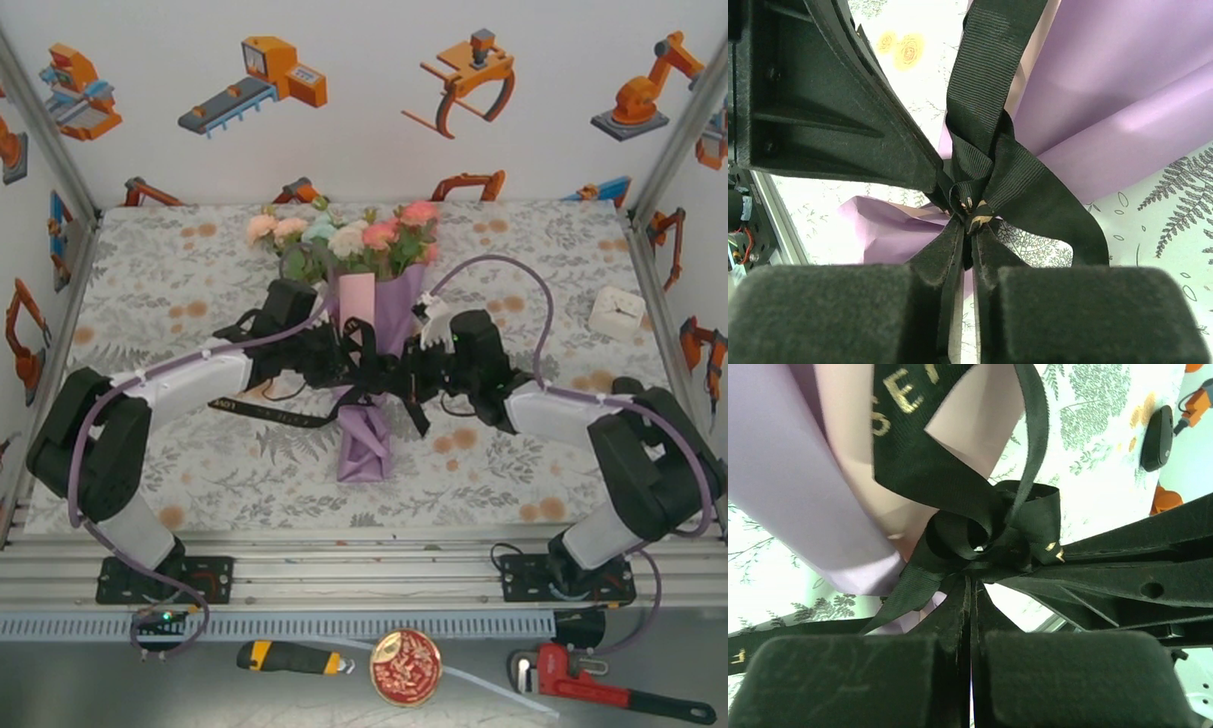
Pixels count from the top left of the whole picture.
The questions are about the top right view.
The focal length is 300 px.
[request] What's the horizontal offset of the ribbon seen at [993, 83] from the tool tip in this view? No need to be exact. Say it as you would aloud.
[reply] Right by one centimetre
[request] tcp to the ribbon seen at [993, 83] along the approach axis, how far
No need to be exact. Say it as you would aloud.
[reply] Two centimetres
